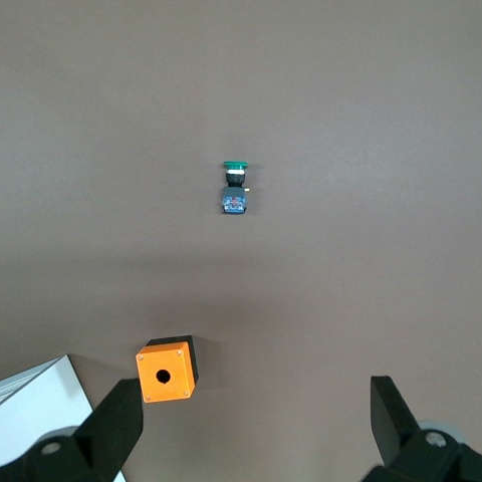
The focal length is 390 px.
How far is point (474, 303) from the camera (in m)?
0.636
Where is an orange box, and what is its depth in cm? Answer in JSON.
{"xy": [167, 369], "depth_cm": 58.9}
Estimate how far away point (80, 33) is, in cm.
58.9
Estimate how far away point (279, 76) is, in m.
0.595
